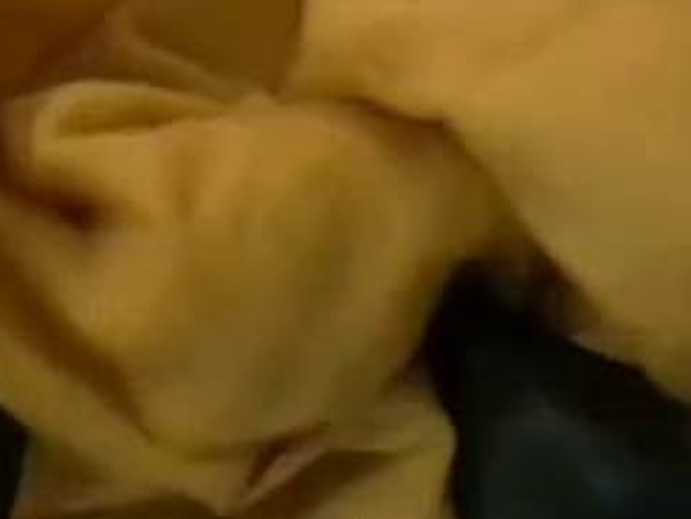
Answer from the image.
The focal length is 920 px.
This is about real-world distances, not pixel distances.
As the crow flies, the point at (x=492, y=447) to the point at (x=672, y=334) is 2.0cm.
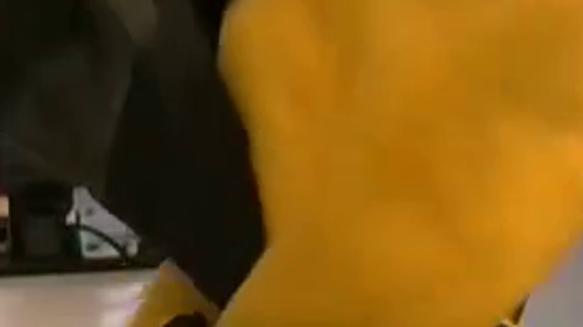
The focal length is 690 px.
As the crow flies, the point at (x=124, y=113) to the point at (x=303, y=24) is 2.8cm.
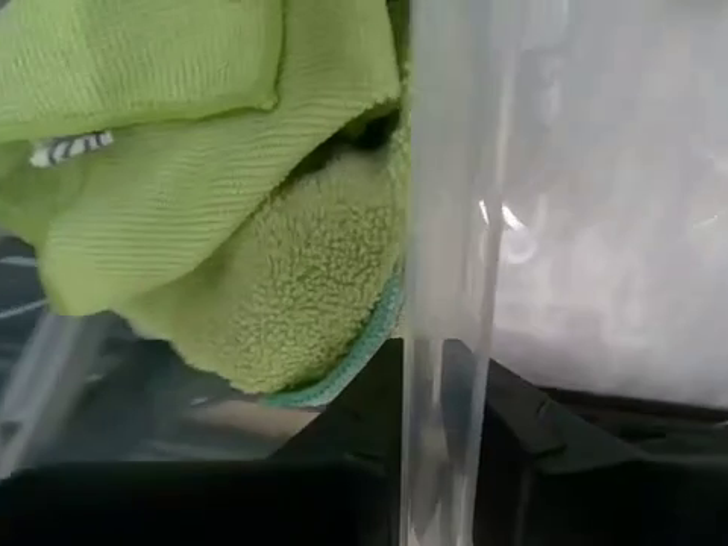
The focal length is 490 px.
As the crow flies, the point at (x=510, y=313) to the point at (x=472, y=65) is 11.5cm.
